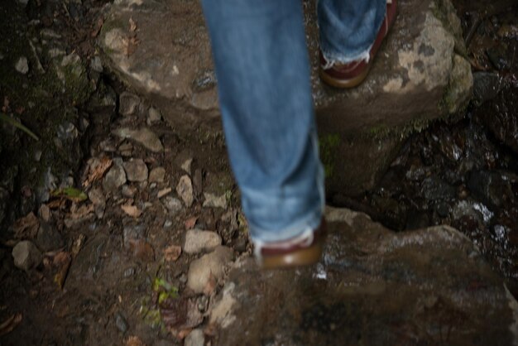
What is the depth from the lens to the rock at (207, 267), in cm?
239.8
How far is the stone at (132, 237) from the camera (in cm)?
251.4
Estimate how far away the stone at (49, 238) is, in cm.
242.2
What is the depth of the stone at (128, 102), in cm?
271.1
